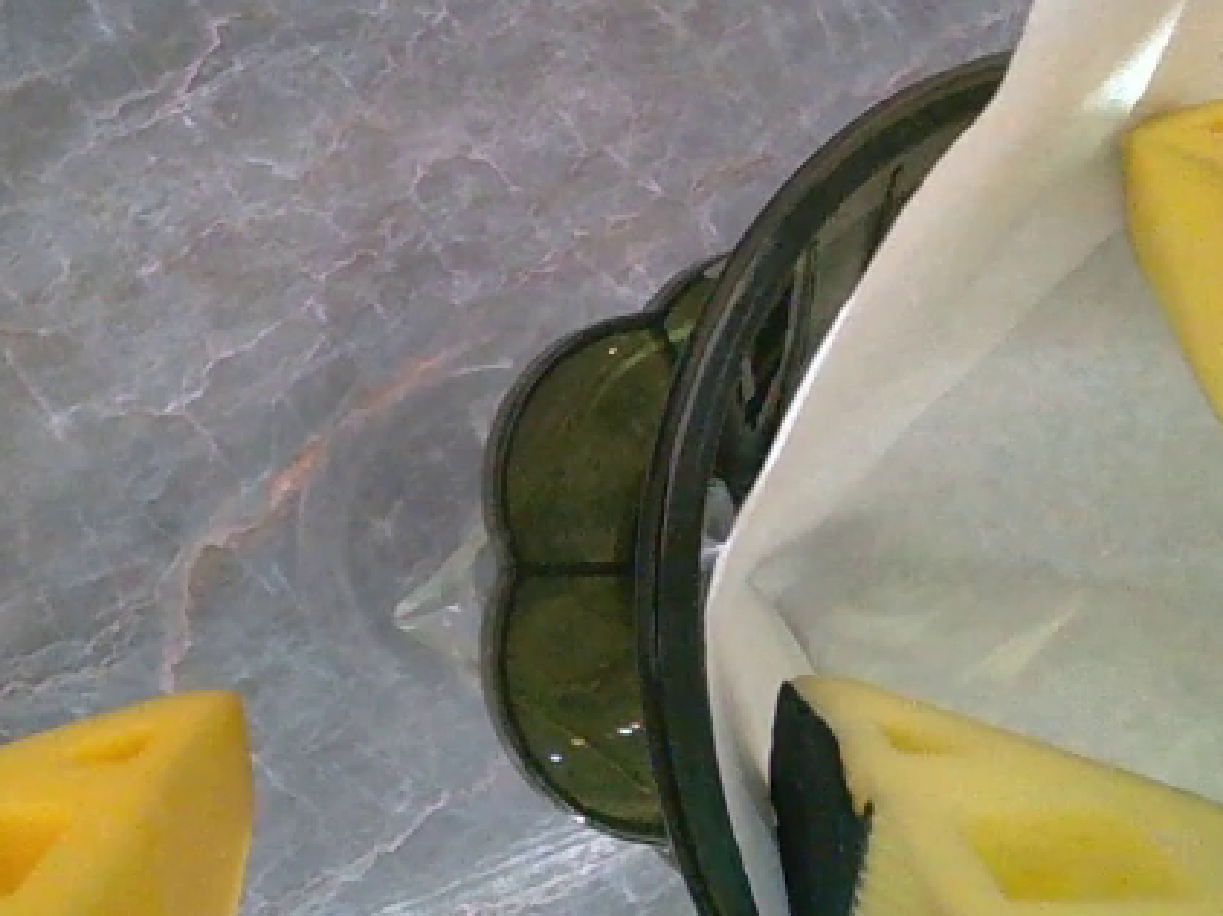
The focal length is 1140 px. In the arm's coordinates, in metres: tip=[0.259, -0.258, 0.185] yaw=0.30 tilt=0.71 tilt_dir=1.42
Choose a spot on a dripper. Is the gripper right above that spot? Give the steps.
Dripper: pixel (581, 581)
Spot straight below the gripper: (249, 606)
Gap right in the image ~ 0.031 m
Gap up in the image ~ 0.009 m
Image right, in the arm's axes = (cos(yaw), sin(yaw)) = (cos(0.30), sin(0.30)) = (0.955, 0.296)
Image up, in the arm's axes = (-sin(yaw), cos(yaw)) = (-0.296, 0.955)
Move = gap right * image right + gap up * image up = 0.031 * (0.955, 0.296) + 0.009 * (-0.296, 0.955) = (0.027, 0.018) m
New position = tip + move = (0.259, -0.258) + (0.027, 0.018) = (0.286, -0.240) m
Distance to move = sqrt(0.027**2 + 0.018**2) = 0.032 m
Lined up (within 0.02 m)? 0.032 >= 0.02, so no
